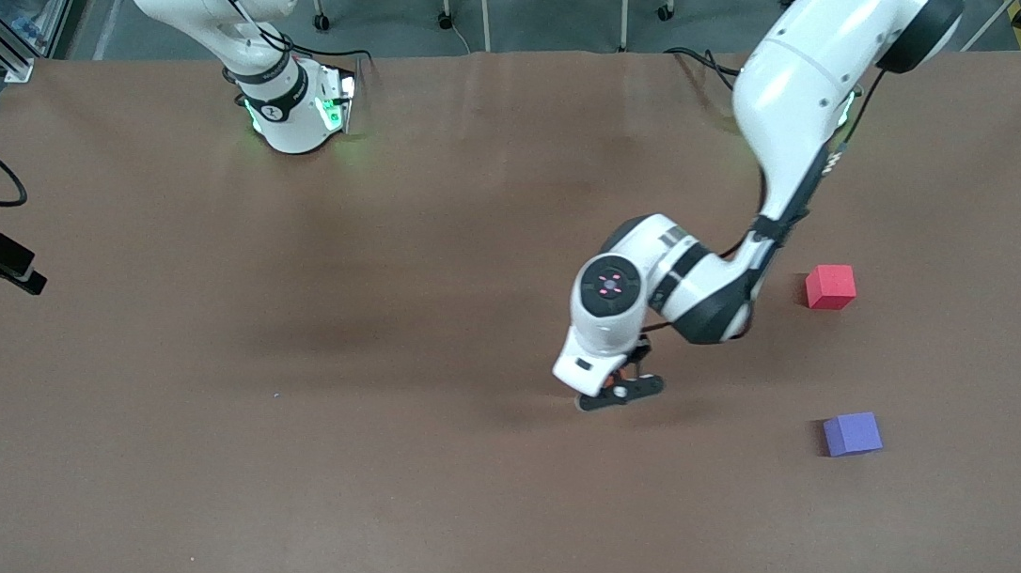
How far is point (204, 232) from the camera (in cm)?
123.3
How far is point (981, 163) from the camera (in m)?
1.262
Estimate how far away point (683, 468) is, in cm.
105.6
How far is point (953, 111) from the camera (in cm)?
130.6
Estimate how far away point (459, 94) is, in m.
1.336
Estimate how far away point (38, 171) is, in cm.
128.9
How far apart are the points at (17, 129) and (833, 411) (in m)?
1.751
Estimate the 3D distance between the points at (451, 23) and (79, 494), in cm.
210.5
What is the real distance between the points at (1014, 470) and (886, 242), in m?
0.455
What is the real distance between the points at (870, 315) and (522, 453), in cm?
68.9
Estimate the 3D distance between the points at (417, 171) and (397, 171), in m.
0.042
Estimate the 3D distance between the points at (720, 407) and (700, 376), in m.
0.064
